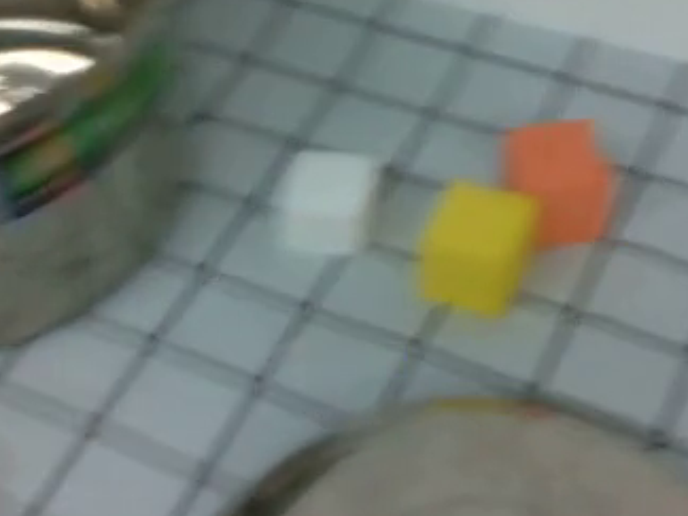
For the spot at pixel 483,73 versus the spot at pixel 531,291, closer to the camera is the spot at pixel 531,291.
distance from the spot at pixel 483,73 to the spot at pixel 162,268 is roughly 7.0 inches
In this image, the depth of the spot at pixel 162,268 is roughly 20.9 inches.
